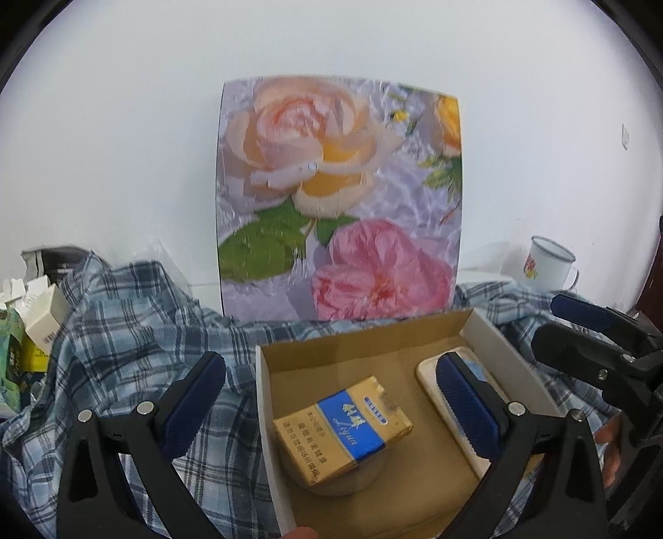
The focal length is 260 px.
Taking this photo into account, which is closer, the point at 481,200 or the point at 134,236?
the point at 134,236

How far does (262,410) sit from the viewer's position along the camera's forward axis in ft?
0.513

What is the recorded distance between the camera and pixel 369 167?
26.2cm

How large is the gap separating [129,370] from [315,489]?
0.217 m

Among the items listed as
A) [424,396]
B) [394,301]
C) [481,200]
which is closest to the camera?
[424,396]

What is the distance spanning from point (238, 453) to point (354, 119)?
34.4 cm

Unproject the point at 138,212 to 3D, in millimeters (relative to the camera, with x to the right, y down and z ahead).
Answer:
(-289, -100, 291)

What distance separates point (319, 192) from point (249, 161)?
0.282 feet

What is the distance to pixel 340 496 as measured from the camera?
0.441ft

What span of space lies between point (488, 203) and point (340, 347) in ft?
1.242

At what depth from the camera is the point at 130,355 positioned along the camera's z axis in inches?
7.64

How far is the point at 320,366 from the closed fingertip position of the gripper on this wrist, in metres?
0.118

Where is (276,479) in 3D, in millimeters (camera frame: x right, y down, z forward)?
(-34, 124, 120)

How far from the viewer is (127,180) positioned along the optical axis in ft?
0.859

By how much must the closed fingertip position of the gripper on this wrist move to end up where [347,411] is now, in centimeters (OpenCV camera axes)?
(1.2, 5.7, 3.2)

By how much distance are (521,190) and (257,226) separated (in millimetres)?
494

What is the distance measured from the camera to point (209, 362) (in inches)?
3.68

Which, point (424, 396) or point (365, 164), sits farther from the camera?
point (365, 164)

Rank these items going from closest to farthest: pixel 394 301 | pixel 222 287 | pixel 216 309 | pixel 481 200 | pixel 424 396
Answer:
pixel 424 396 < pixel 222 287 < pixel 394 301 < pixel 216 309 < pixel 481 200

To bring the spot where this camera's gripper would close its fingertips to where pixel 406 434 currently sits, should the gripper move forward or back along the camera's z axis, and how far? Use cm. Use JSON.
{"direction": "forward", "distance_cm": 2.8}

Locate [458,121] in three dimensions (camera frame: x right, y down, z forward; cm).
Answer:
(16.6, -20.7, 25.4)

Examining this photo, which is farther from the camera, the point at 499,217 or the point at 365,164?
the point at 499,217

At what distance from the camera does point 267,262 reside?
0.278m

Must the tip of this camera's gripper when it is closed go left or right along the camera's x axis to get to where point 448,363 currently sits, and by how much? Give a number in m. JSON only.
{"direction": "right", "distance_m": 0.050}

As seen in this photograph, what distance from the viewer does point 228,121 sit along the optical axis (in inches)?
9.14

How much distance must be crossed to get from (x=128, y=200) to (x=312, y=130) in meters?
0.287

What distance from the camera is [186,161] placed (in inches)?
10.82
